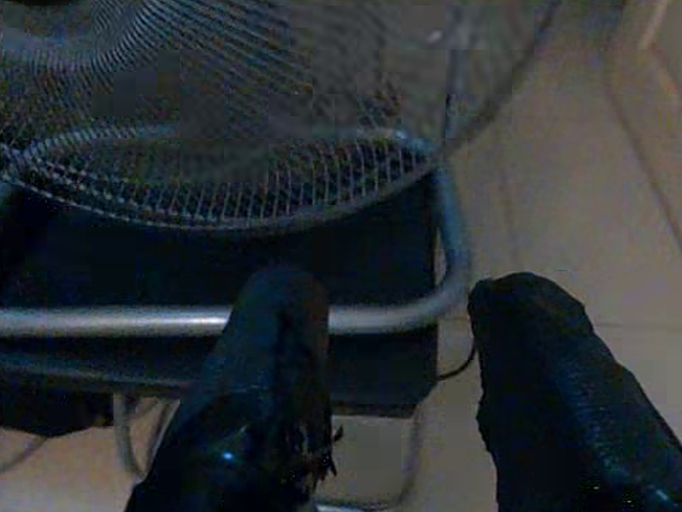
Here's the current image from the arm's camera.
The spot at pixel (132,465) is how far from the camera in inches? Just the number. 27.4
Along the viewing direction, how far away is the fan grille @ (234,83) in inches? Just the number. 10.5
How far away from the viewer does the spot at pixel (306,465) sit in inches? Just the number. 2.7
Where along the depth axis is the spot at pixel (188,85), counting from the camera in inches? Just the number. 11.0
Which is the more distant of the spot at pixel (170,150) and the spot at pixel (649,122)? spot at pixel (649,122)
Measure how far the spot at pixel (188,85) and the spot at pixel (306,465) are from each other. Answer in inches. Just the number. 9.8
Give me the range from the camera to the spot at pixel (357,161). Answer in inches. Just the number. 10.8
